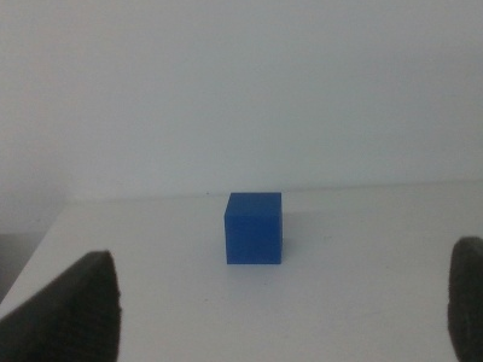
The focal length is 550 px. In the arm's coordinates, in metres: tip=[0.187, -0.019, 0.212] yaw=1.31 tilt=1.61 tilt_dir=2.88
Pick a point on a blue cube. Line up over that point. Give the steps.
Blue cube: at (252, 212)
Going straight down, the gripper lands: below the picture
Gap right in the picture ≈ -0.023 m
Gap up in the picture ≈ 0.353 m
Picture right, in the arm's axes = (cos(yaw), sin(yaw)) = (cos(1.31), sin(1.31)) = (0.258, 0.966)
Picture up, in the arm's axes = (-sin(yaw), cos(yaw)) = (-0.966, 0.258)
Move = gap right * picture right + gap up * picture up = -0.023 * (0.258, 0.966) + 0.353 * (-0.966, 0.258) = (-0.347, 0.069) m
Goal = tip + move = (0.187, -0.019) + (-0.347, 0.069) = (-0.160, 0.050) m
Length of the move = sqrt((-0.347)^2 + 0.069^2) = 0.354 m
Lined up already (within 0.02 m)? 0.354 >= 0.02, so no
